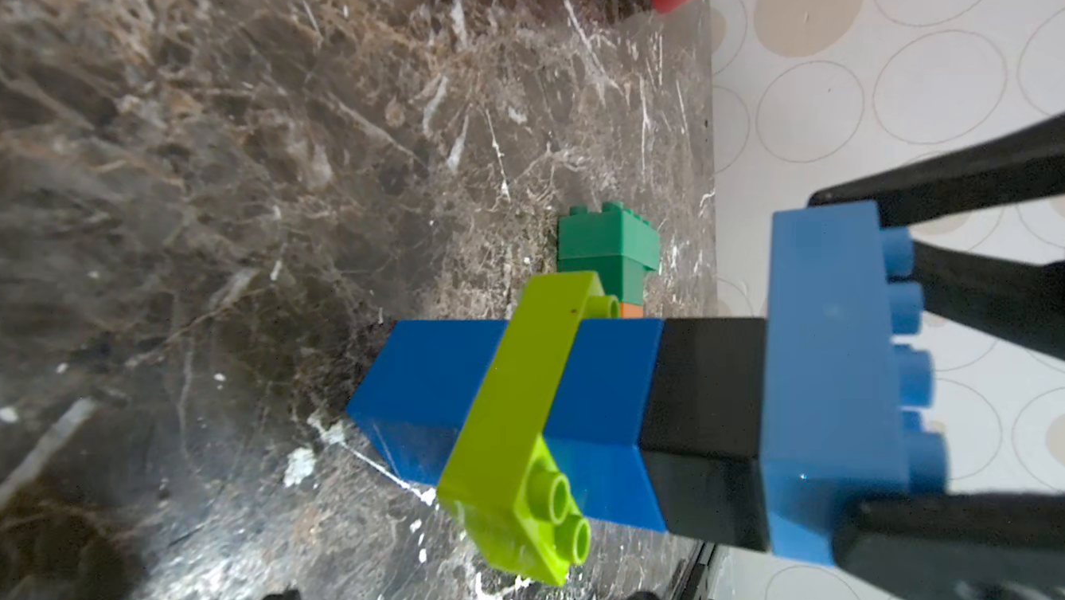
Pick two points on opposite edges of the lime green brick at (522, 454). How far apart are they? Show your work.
Actual size ≈ 6.8 cm
Endpoints: (506, 572), (547, 275)
Size in the image = √((547 - 506)² + (572 - 275)²) = 300 px
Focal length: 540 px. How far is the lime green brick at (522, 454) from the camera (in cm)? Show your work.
Distance from the camera = focal length · actual size / size in the image = 540 · 6.8 / 300 = 12.2 cm
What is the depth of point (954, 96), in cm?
55.0
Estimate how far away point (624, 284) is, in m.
0.239
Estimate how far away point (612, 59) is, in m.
0.326
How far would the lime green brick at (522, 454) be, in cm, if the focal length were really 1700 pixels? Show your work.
Distance from the camera = focal length · actual size / size in the image = 1700 · 6.8 / 300 = 38.5 cm
